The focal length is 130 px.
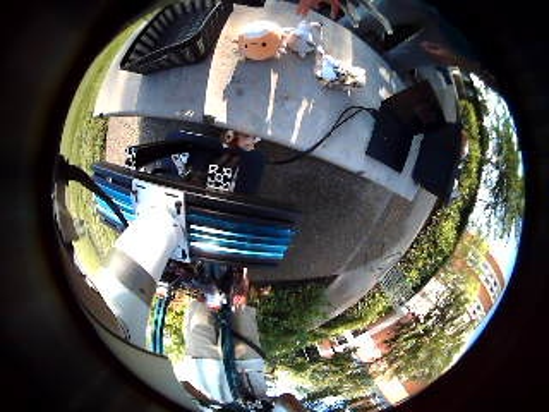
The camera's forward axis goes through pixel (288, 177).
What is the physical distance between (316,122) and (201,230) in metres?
0.434

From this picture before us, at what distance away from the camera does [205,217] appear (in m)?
0.214

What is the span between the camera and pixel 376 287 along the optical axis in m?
2.867

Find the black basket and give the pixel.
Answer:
[177, 33]

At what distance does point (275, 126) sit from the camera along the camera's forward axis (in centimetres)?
36.6

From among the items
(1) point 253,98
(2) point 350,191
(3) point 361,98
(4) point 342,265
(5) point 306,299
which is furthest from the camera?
(4) point 342,265

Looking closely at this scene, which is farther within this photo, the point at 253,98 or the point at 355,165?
the point at 355,165

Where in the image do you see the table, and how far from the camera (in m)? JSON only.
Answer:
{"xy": [258, 95], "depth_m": 0.316}

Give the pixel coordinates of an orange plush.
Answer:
(259, 42)

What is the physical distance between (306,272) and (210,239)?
1691mm

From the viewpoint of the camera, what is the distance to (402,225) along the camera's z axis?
1837mm

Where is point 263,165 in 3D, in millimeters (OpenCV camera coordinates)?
(-107, -108, 587)

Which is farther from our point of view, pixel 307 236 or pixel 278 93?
pixel 307 236

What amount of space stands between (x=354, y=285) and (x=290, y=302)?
1901mm

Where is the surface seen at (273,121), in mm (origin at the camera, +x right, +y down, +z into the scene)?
(-39, -204, 359)

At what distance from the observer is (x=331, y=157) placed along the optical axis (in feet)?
1.488

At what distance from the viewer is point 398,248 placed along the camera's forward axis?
88.49 inches

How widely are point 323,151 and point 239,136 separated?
0.328m

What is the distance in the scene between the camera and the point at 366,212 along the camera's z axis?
1372 millimetres

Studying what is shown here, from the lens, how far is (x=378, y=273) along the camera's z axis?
8.198 feet
